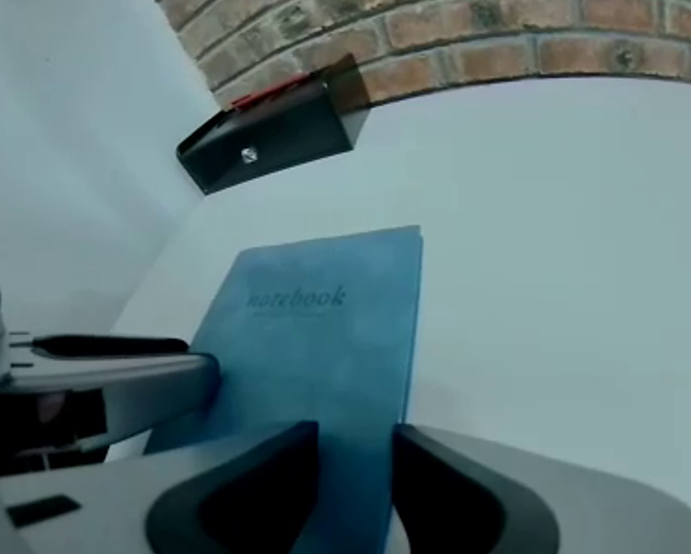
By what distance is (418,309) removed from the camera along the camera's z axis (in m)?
0.141

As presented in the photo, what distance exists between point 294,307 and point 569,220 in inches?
6.78

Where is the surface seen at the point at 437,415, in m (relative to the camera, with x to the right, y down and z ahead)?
(0.038, 0.058, 0.106)

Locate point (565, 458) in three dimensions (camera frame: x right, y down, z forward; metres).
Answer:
(0.082, 0.068, 0.076)

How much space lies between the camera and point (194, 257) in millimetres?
282

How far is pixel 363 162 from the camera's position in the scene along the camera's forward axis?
0.880 feet

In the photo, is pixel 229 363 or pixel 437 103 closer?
pixel 229 363

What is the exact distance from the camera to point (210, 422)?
13.8 cm

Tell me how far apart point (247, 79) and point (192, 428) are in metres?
0.465

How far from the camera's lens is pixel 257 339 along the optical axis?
15.8 centimetres

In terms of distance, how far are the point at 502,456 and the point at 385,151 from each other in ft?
0.881

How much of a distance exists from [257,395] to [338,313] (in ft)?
0.205

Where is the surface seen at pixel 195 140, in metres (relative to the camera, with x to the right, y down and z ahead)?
(-0.219, -0.200, 0.366)

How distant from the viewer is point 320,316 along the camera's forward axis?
151mm

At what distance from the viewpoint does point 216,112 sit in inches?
16.43

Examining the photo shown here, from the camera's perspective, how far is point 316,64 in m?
0.346

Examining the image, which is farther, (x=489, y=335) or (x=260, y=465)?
(x=489, y=335)

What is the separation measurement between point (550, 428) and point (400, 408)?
0.063 metres

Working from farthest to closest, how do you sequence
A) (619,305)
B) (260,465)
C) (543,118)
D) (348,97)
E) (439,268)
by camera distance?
(348,97) > (543,118) > (439,268) > (619,305) > (260,465)

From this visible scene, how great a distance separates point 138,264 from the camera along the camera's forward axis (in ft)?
1.021

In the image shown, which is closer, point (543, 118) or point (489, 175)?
point (489, 175)

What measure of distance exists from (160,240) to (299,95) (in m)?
0.252

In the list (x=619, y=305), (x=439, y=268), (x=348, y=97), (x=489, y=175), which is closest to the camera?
(x=619, y=305)
